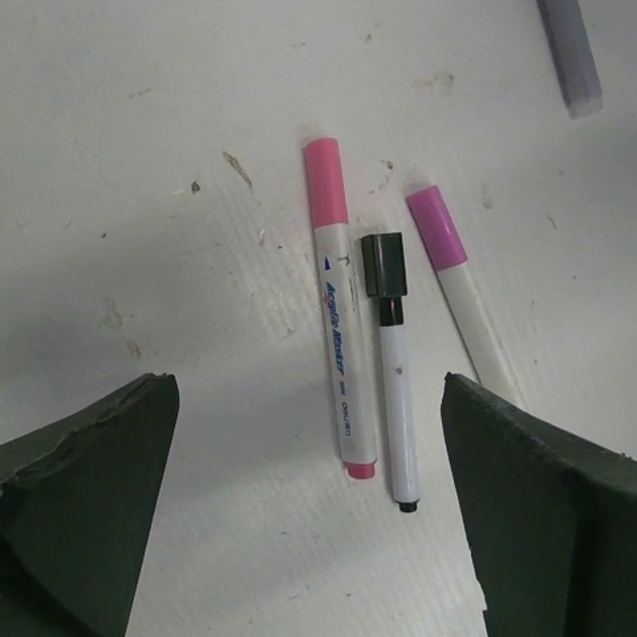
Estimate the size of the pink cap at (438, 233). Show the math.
Physical size ~ 3.0 cm
Endpoints: (421, 190), (452, 266)
Size in the image = sqrt((452 - 421)**2 + (266 - 190)**2) = 82 px
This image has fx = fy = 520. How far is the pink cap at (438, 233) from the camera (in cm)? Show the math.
Depth = focal length * physical size / size in the image = 520 * 3.0 / 82 = 19.0 cm
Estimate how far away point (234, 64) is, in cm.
18.3
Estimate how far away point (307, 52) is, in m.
0.188
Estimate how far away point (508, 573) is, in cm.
9.9
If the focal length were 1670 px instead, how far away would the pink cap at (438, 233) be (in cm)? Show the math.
Depth = focal length * physical size / size in the image = 1670 * 3.0 / 82 = 61.1 cm
